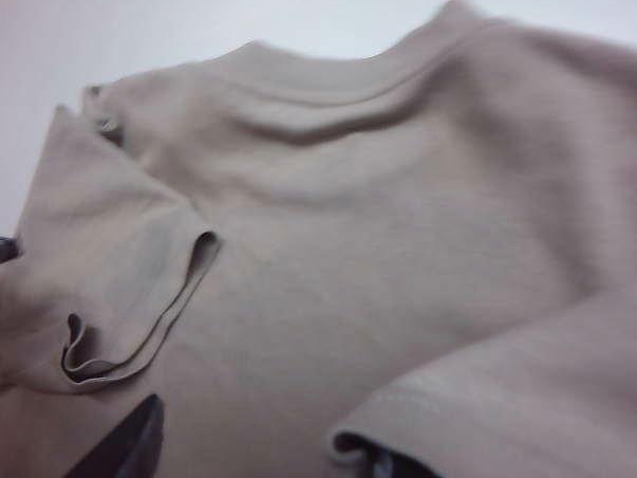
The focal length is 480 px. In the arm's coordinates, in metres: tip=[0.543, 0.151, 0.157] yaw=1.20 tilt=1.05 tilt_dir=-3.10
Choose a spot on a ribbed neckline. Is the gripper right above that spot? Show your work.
Ribbed neckline: at (336, 77)
Spot straight below the gripper: (459, 413)
Gap right in the picture ~ -0.046 m
Gap up in the picture ~ 0.163 m
Picture right, in the arm's axes = (cos(yaw), sin(yaw)) = (cos(1.20), sin(1.20)) = (0.362, 0.932)
Picture up, in the arm's axes = (-sin(yaw), cos(yaw)) = (-0.932, 0.362)
Move = gap right * picture right + gap up * picture up = -0.046 * (0.362, 0.932) + 0.163 * (-0.932, 0.362) = (-0.169, 0.016) m
Goal = tip + move = (0.543, 0.151) + (-0.169, 0.016) = (0.374, 0.167) m
Length of the move = sqrt((-0.169)**2 + 0.016**2) = 0.170 m
Lined up (within 0.02 m)? 0.170 >= 0.02, so no
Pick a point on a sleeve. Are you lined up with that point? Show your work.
Sleeve: at (125, 278)
Spot straight below the gripper: (459, 413)
Gap right in the picture ~ -0.198 m
Gap up in the picture ~ 0.072 m
Picture right, in the arm's axes = (cos(yaw), sin(yaw)) = (cos(1.20), sin(1.20)) = (0.362, 0.932)
Picture up, in the arm's axes = (-sin(yaw), cos(yaw)) = (-0.932, 0.362)
Move = gap right * picture right + gap up * picture up = -0.198 * (0.362, 0.932) + 0.072 * (-0.932, 0.362) = (-0.139, -0.158) m
Goal = tip + move = (0.543, 0.151) + (-0.139, -0.158) = (0.404, -0.007) m
Length of the move = sqrt((-0.139)**2 + (-0.158)**2) = 0.210 m
Lined up (within 0.02 m)? 0.210 >= 0.02, so no
